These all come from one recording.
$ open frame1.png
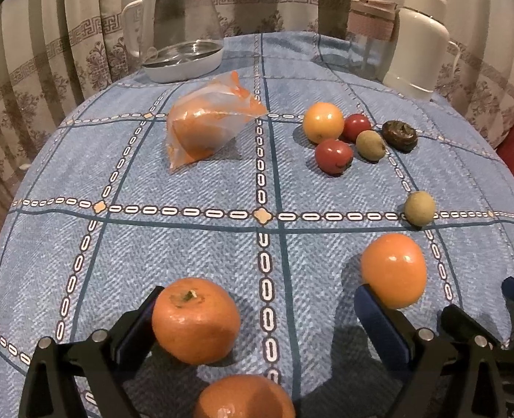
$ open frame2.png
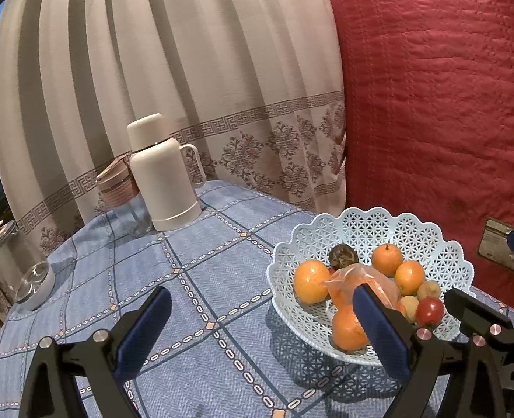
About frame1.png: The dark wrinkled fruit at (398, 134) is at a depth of 19 cm.
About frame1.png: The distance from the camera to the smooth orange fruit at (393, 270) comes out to 9 cm.
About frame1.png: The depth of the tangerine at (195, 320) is 8 cm.
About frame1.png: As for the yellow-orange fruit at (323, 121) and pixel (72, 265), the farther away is the yellow-orange fruit at (323, 121).
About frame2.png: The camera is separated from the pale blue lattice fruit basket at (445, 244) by 19 cm.
